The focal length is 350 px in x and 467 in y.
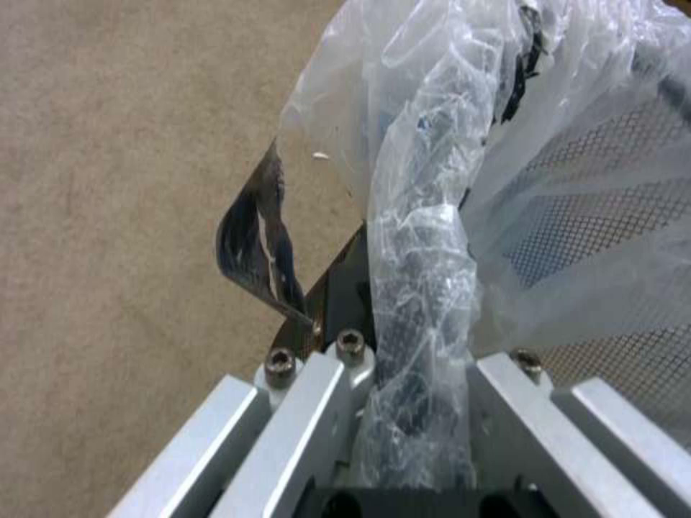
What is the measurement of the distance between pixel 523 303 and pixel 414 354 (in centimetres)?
13.7

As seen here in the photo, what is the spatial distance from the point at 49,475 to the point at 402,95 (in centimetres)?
44.1

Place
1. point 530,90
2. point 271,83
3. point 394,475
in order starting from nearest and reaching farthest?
point 394,475, point 530,90, point 271,83

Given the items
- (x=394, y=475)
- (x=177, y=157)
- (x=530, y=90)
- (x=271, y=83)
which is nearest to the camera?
(x=394, y=475)

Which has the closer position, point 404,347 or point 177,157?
point 404,347

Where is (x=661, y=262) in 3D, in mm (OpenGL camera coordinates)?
(160, -1, -179)

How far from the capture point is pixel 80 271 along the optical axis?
16.95 inches

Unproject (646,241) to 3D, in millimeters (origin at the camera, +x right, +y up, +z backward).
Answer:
(153, 7, -179)

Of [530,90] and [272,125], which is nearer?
[530,90]

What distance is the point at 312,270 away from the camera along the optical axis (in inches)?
20.20

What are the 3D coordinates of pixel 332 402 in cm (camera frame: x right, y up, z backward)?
(-0.3, -2.5, -8.3)

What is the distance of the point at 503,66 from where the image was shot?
10.6 centimetres

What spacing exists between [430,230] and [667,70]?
119 mm

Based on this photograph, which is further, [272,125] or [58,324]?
[272,125]

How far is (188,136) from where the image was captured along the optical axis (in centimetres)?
55.4

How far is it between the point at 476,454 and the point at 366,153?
0.079 metres

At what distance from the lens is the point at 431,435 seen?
0.092 metres

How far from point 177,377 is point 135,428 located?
56 mm

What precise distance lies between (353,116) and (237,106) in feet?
1.755

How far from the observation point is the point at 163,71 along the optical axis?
590mm

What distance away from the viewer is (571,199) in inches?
7.10

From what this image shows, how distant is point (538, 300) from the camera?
20.1 cm

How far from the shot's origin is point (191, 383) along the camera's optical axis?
414 millimetres
